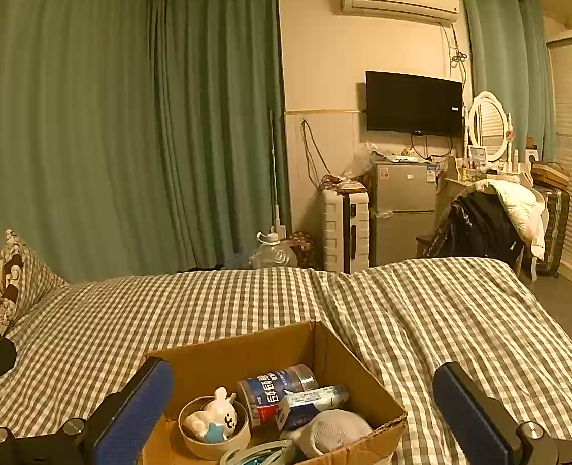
The distance separating the small bowl near (198,443) and the small carton near (312,404) is roughly 125mm.
Of the small bowl near (198,443) and the blue-labelled can near (276,389), the more remote from the camera is the blue-labelled can.
The depth at the grey rolled sock near (334,429) is 221mm.
Comparing the spot at (228,218) with the small carton near (312,404), the nearer to the camera is the small carton near (312,404).
Measured in 3D, the distance from the blue-labelled can near (276,389) to the checked bedspread near (457,326) is 314mm.
Of the two, the checked bedspread near (457,326) and the spot at (123,138), the farther is the spot at (123,138).
Of the spot at (176,212) and the spot at (205,304), the one sitting further away is the spot at (176,212).
The depth of the spot at (106,70) is 1322mm.
